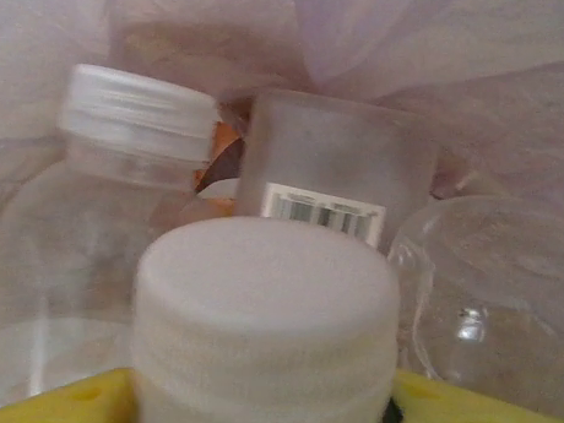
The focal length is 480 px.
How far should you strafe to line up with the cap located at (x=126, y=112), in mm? Left: 34 millimetres.
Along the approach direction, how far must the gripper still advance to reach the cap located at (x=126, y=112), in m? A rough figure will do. 0.06 metres.
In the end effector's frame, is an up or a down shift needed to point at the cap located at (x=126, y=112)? Up.
